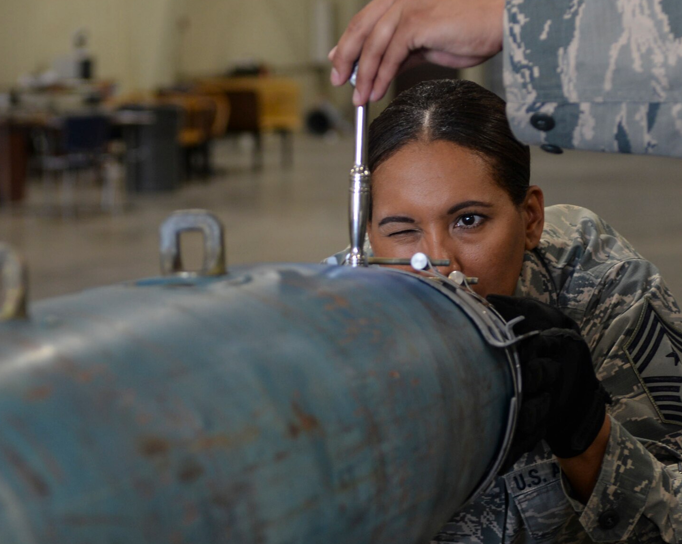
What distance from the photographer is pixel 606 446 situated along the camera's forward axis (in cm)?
102

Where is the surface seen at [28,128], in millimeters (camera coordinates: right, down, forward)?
(-2710, -1247, 9852)

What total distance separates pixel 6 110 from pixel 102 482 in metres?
9.77

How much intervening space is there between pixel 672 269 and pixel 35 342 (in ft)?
19.4

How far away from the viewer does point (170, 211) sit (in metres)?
9.57

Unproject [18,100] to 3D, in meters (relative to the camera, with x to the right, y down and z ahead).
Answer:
(-3.15, -1.68, 11.11)

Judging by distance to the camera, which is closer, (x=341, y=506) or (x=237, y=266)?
(x=341, y=506)

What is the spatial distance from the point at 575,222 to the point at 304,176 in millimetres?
10609

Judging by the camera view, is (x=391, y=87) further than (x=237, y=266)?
Yes

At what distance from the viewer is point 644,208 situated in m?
8.81

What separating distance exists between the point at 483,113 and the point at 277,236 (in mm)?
6062

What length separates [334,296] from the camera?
2.31ft

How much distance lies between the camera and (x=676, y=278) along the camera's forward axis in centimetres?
587

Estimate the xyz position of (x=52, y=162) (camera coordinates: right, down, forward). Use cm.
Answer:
(-226, -86, 891)

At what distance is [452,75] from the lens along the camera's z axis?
18121 mm

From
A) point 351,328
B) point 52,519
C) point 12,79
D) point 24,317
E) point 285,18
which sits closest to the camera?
point 52,519

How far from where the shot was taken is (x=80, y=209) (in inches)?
374

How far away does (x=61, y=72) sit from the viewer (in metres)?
11.0

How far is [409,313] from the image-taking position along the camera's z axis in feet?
2.44

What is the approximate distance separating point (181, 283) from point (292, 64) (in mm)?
18948

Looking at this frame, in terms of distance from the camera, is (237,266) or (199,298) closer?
(199,298)

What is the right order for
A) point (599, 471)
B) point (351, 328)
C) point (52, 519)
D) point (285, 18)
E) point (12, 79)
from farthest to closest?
point (285, 18) → point (12, 79) → point (599, 471) → point (351, 328) → point (52, 519)

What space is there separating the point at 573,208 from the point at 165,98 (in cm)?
1053
